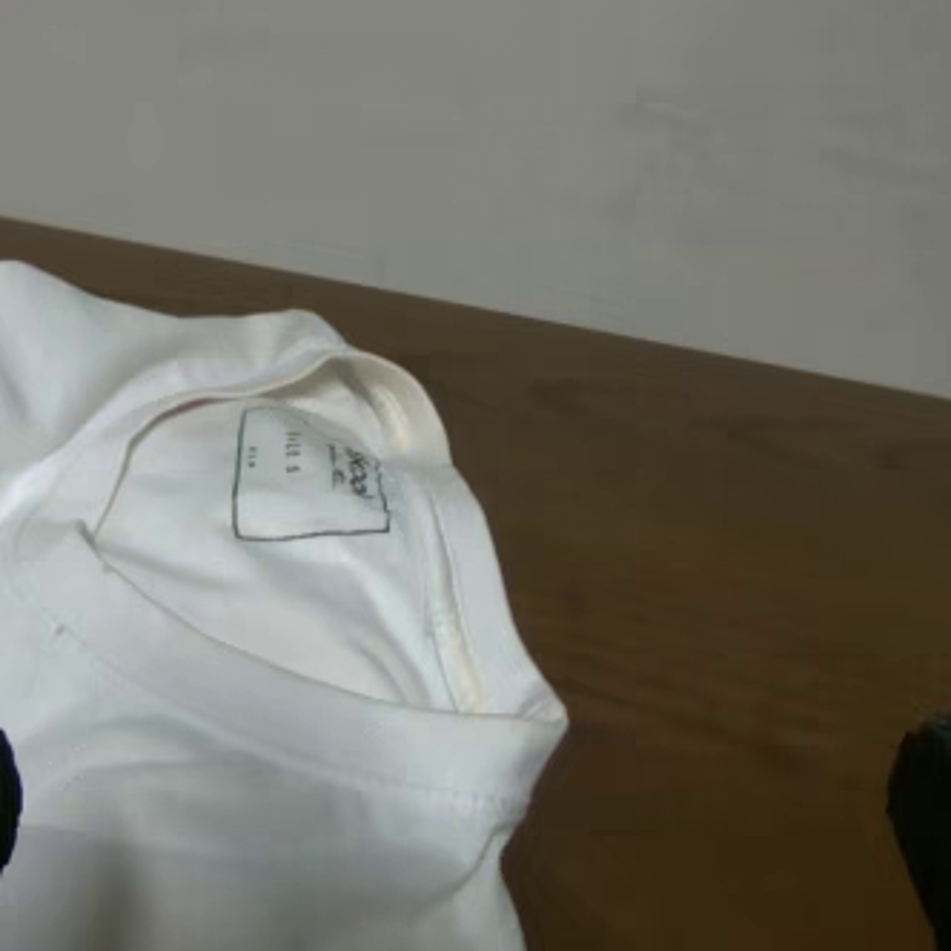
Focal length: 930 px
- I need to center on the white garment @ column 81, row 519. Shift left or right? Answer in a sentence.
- The white garment lies to the gripper's left.
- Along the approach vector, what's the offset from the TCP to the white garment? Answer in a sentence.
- The approach depth from the fingertips to the white garment is about 0.122 m.
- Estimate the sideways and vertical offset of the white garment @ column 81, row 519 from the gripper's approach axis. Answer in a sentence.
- To center the white garment @ column 81, row 519 on the tool axis, the gripper moves 0.091 m to the left and 0.045 m down.
